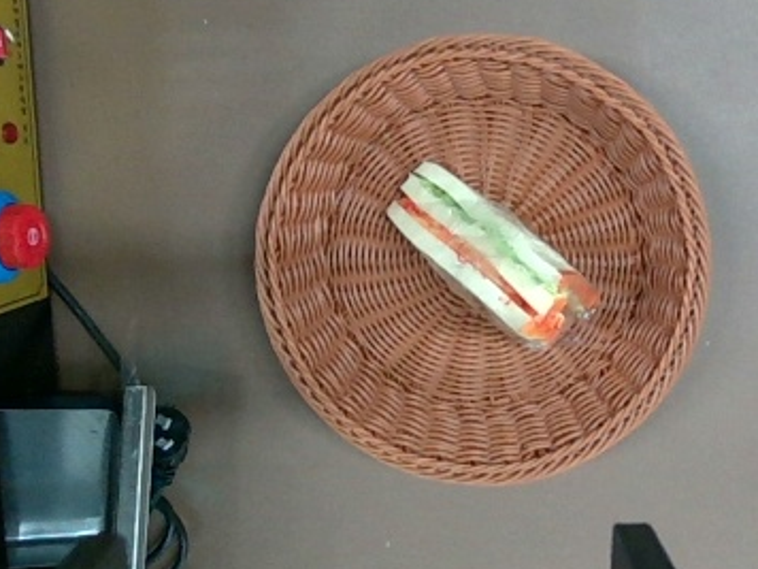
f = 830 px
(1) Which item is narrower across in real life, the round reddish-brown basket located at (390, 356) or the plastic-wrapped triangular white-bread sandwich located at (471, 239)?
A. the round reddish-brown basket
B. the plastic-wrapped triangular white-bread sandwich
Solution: B
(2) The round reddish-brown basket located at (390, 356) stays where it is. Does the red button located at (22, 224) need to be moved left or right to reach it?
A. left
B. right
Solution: B
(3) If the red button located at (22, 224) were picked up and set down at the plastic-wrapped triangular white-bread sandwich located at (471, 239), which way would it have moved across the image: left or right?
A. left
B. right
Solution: B
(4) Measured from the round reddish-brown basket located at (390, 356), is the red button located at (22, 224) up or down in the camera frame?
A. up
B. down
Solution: A
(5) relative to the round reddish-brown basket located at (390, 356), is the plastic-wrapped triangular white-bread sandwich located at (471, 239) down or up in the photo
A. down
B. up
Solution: B
